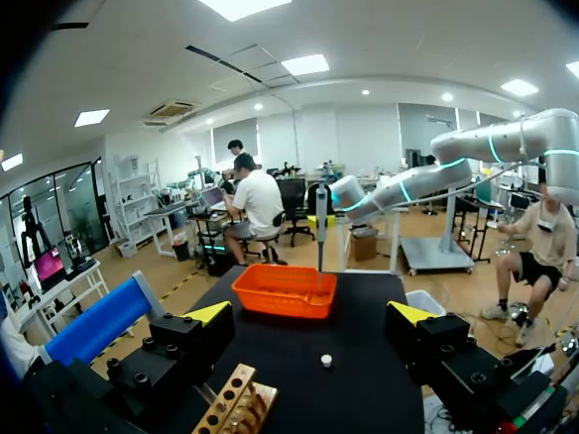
point (408, 216) z-depth: 3.6 m
closest to lens, point (313, 196) or point (362, 368): Point (362, 368)
point (173, 93) to point (163, 88) dist: 0.3 m
depth of point (173, 93): 2.6 m
point (163, 88) compared to point (286, 143), nearer: Point (163, 88)
point (411, 126) camera distance: 4.2 m
